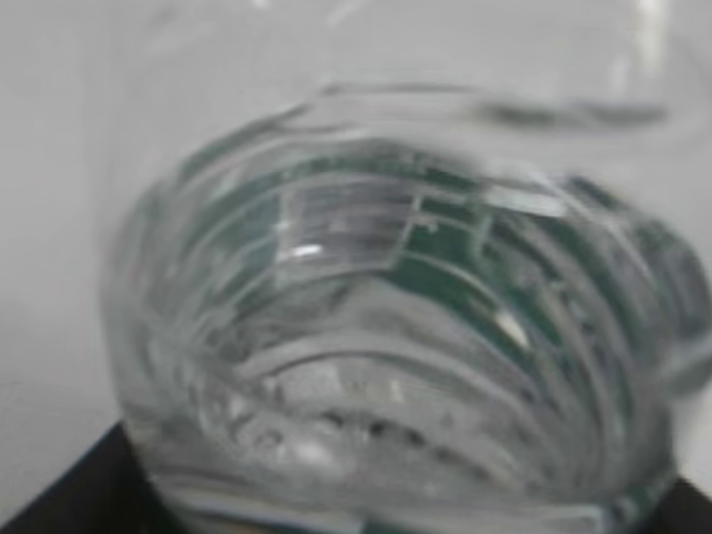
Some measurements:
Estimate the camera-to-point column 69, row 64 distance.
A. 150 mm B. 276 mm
B
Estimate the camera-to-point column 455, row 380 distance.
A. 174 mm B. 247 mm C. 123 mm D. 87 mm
A
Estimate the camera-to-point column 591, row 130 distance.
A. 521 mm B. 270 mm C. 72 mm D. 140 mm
B
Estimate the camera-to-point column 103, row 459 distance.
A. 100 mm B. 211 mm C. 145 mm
A
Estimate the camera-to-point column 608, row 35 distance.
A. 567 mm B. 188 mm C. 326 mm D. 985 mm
C
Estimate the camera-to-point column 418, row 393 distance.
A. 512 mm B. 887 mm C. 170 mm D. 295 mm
C
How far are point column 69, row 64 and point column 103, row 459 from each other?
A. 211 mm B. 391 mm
A
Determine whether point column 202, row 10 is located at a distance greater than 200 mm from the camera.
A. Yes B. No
A
